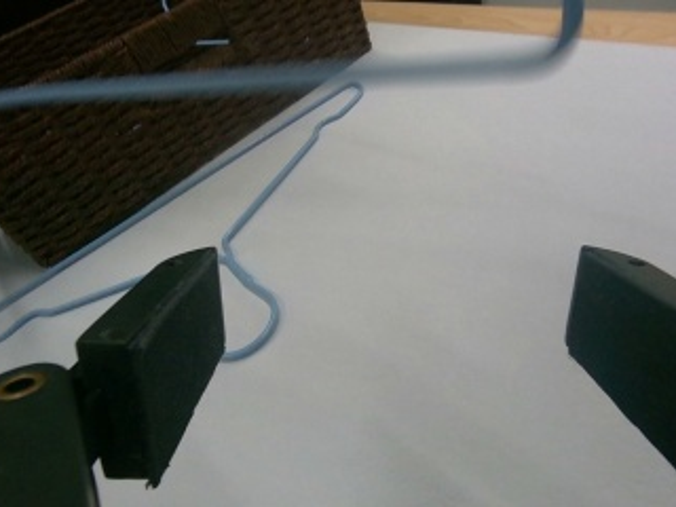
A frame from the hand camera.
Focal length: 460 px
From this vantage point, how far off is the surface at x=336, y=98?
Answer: approx. 428 mm
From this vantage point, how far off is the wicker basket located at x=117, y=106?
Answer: approx. 353 mm
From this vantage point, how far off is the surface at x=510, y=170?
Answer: approx. 290 mm
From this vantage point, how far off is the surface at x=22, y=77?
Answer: approx. 505 mm
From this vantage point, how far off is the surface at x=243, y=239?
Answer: approx. 324 mm
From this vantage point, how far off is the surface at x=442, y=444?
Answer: approx. 188 mm
